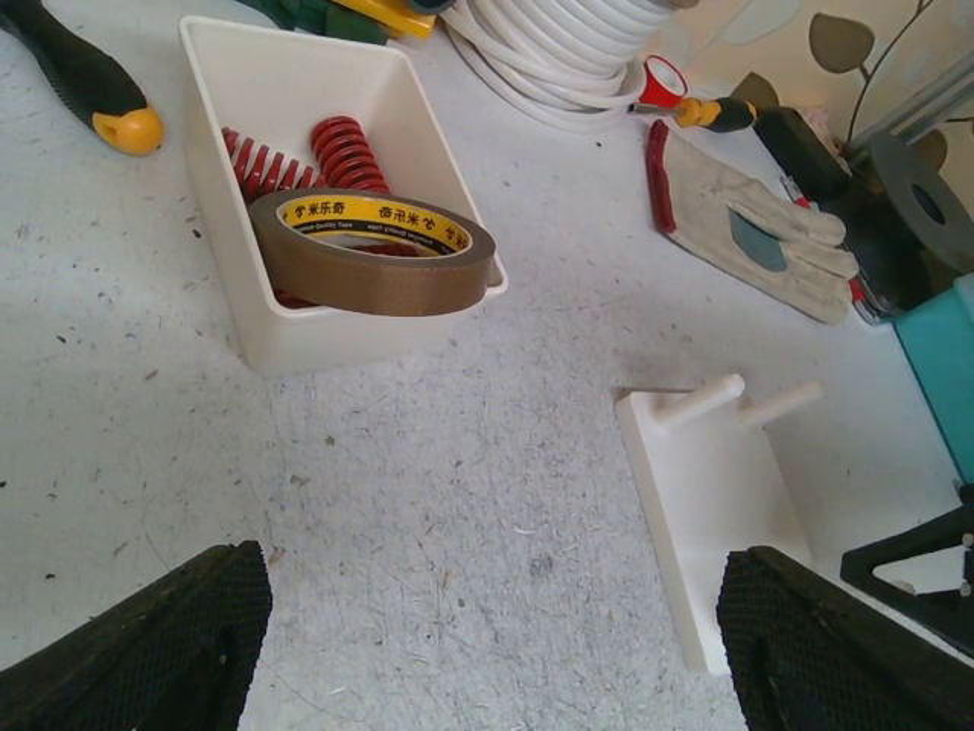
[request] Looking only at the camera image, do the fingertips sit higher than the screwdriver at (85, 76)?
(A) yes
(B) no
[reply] (B)
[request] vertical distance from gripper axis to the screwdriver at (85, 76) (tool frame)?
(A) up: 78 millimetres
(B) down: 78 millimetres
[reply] (A)
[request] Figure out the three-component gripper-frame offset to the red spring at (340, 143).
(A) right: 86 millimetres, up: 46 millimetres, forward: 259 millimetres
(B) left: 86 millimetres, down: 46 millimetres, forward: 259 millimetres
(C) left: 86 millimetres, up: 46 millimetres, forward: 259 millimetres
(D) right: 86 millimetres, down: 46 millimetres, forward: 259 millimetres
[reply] (C)
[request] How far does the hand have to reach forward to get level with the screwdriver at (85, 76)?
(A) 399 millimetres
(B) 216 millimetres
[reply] (B)
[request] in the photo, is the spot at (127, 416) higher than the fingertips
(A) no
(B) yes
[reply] (B)
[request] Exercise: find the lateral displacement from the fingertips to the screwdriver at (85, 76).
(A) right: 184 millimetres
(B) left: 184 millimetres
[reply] (B)
